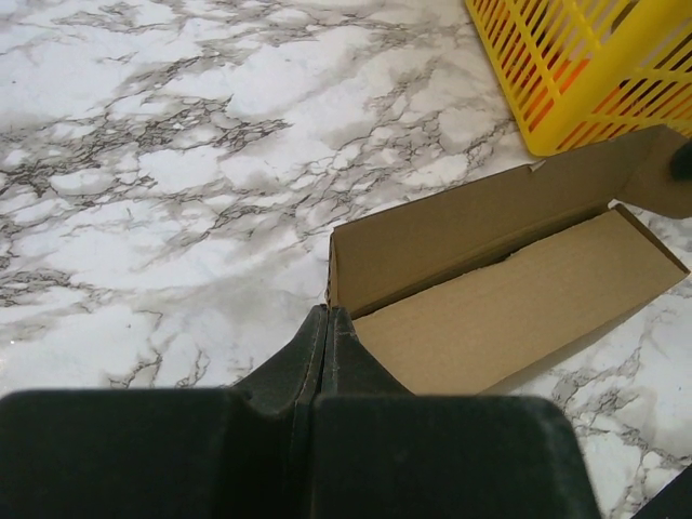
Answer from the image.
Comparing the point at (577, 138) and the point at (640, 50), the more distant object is the point at (577, 138).
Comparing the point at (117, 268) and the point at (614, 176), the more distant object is the point at (117, 268).
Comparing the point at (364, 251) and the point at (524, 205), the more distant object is the point at (524, 205).
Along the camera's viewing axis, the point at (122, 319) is 26 cm out.
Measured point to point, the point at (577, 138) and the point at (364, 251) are 32 cm apart.
